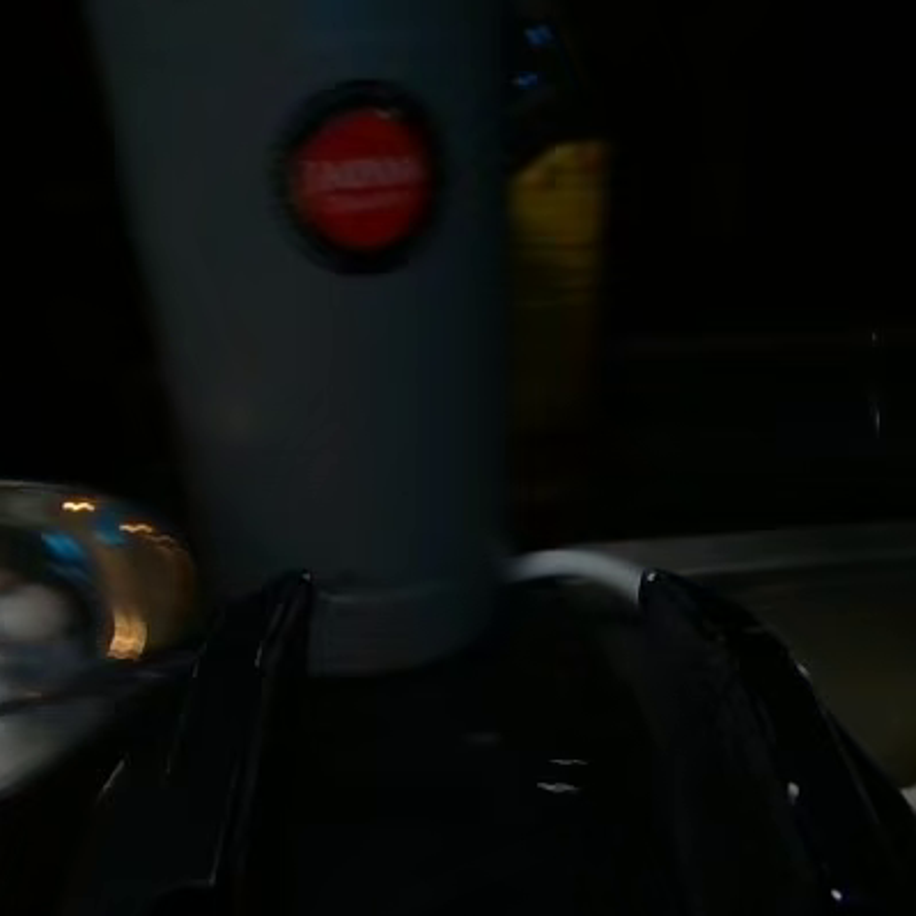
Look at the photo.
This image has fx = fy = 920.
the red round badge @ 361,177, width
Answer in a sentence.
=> The estimated width of the red round badge @ 361,177 is 4.1 cm.
